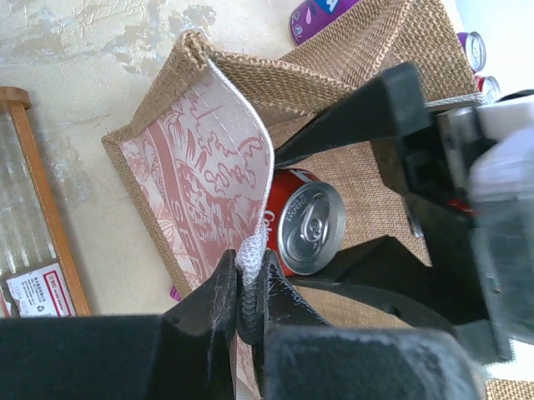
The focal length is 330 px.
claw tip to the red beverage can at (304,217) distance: 1.9 inches
